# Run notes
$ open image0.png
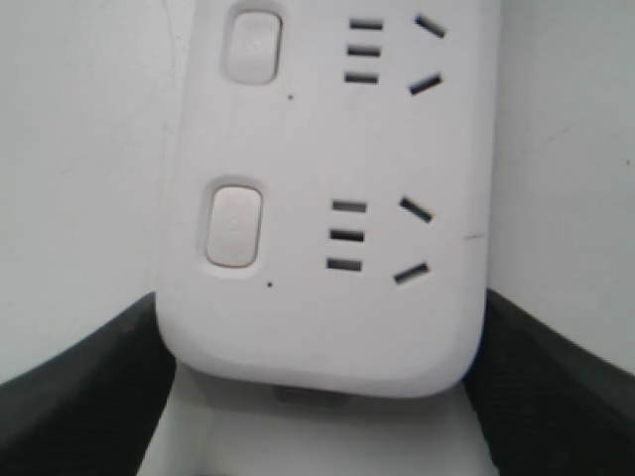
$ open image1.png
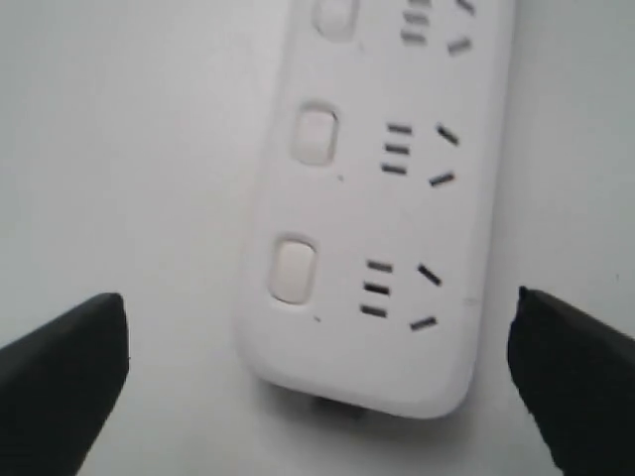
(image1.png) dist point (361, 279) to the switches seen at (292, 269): 21 millimetres
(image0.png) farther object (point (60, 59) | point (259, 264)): point (60, 59)
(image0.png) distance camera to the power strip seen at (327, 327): 94 millimetres
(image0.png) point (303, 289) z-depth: 96 millimetres
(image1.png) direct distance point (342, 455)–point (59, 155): 157 millimetres
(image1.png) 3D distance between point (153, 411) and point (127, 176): 89 millimetres
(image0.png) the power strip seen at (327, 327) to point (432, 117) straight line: 47 millimetres
